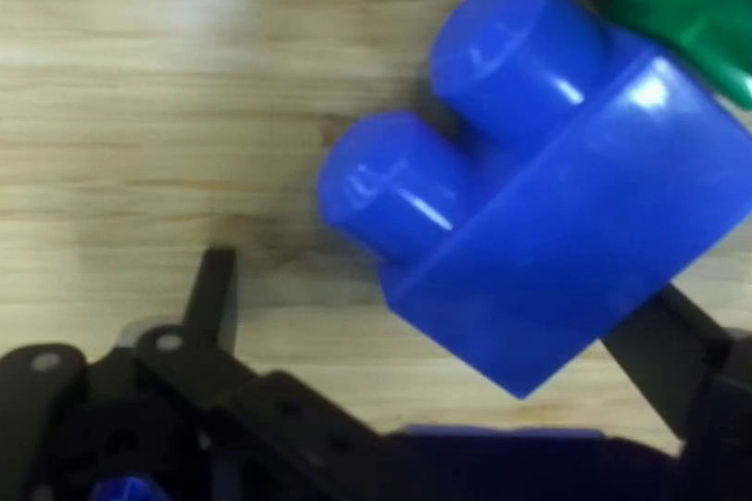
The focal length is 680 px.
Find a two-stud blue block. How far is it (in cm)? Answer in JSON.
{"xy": [532, 222], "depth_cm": 11.5}
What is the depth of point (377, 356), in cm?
17.1
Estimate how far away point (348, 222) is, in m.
0.121
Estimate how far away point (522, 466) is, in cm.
9.0
